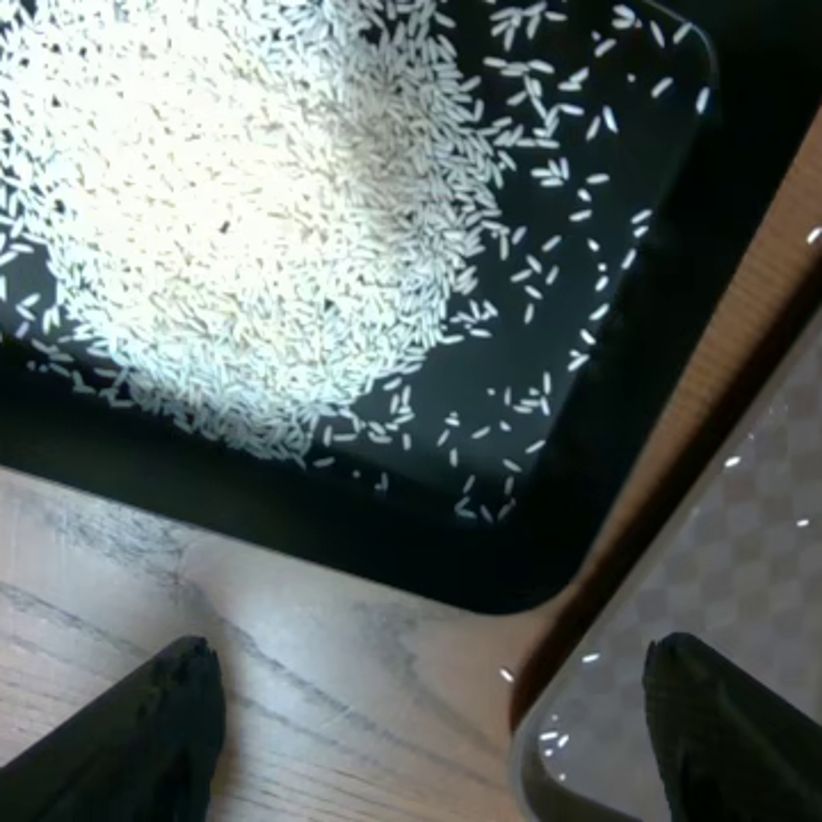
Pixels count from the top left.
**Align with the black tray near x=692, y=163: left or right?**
From what I can see, right.

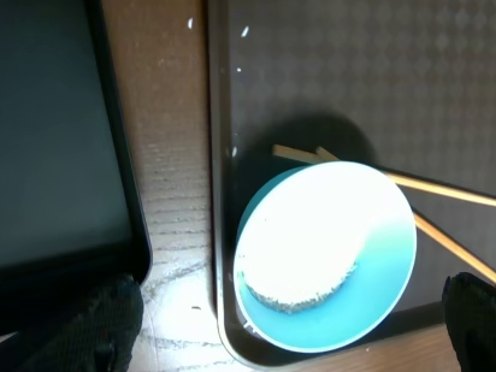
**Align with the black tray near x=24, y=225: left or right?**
From what I can see, left.

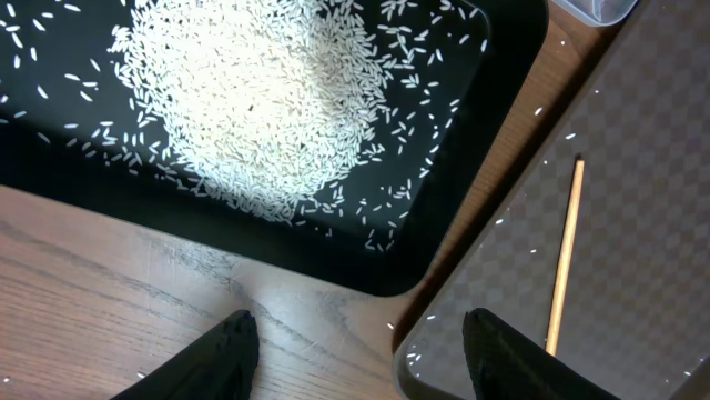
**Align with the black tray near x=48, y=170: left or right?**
From what I can see, left.

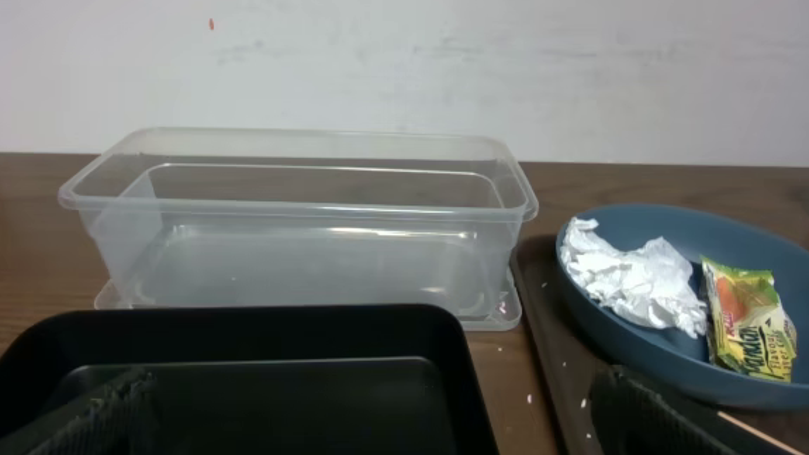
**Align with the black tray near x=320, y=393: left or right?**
From what I can see, left.

